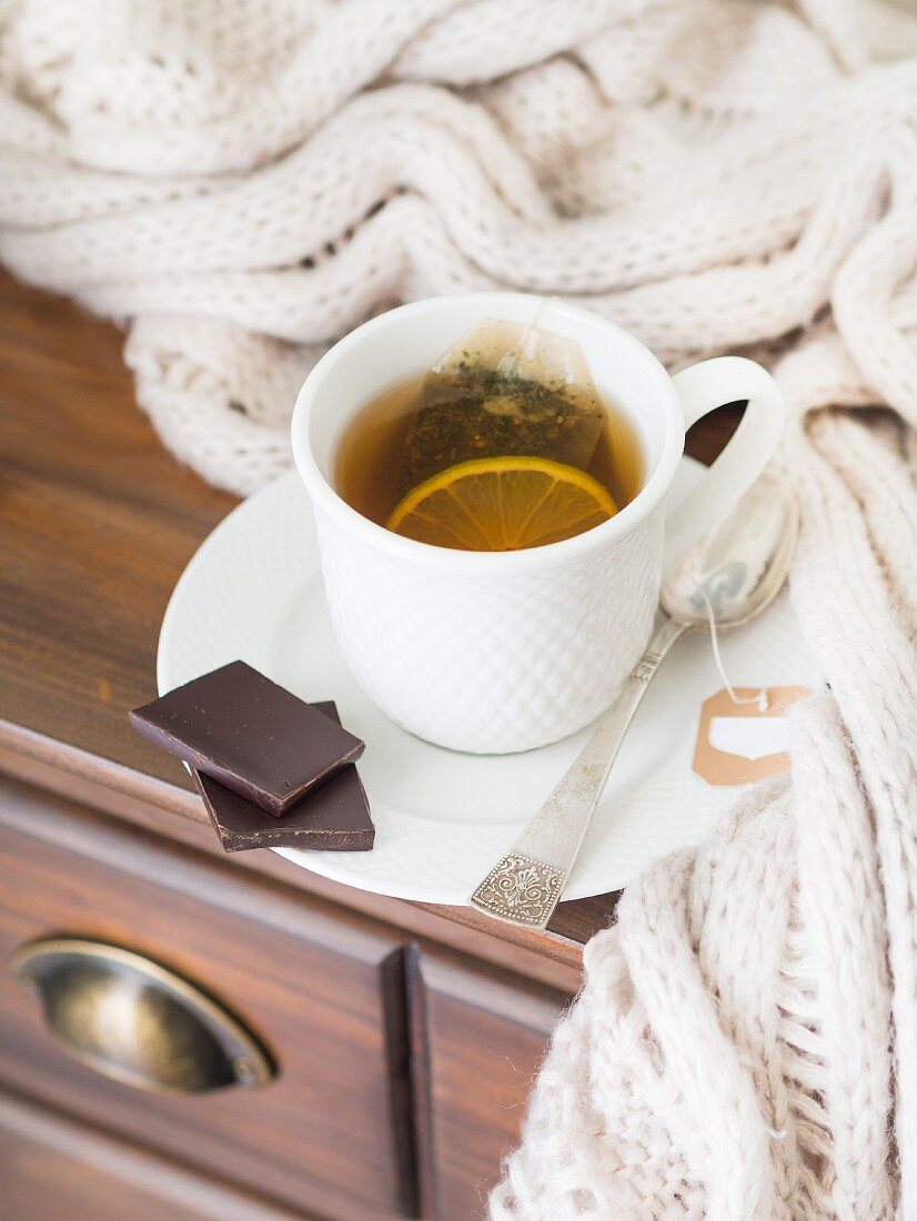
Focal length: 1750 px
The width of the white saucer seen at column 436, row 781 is 5.3 inches.
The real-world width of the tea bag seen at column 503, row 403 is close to 1.8 inches.
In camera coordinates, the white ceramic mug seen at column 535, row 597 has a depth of 14.3 inches.
